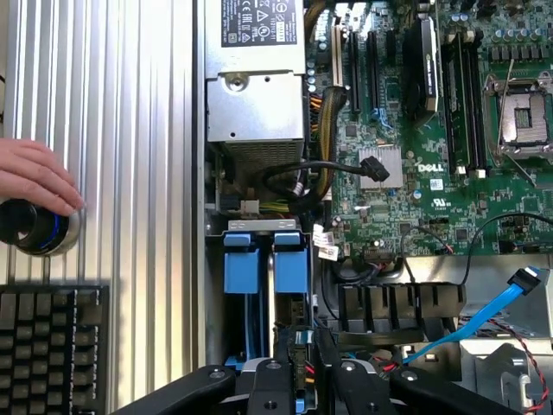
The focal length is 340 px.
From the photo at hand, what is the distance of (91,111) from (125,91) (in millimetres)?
47

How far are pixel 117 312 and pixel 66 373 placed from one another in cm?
7.2

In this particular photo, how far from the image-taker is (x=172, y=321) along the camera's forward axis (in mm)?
371

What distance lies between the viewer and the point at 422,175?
354 mm

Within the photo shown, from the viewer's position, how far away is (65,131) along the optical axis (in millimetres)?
396

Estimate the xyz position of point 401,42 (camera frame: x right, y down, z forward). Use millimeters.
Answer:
(136, -183, 367)

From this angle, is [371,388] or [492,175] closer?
[371,388]

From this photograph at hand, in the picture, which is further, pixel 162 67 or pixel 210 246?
pixel 162 67

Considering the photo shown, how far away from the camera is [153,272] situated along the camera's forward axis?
377 mm

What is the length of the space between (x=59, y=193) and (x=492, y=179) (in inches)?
17.81

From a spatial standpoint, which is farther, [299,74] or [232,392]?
[299,74]

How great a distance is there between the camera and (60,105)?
0.399 metres

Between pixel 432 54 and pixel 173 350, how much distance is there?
1.272 feet

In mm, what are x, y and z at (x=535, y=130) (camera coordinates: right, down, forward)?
(271, -84, 352)

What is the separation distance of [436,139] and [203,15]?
26.1 cm

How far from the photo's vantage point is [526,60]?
35.8 cm

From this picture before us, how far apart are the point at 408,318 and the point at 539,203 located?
0.206 metres

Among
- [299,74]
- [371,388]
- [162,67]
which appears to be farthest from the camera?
[162,67]

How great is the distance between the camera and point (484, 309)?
23.0cm

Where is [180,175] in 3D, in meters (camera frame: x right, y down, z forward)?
(-0.109, -0.040, 0.387)

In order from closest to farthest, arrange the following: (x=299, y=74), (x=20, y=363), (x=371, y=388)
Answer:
(x=371, y=388) < (x=299, y=74) < (x=20, y=363)

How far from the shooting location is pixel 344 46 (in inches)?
14.40

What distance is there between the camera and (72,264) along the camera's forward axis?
0.380 meters
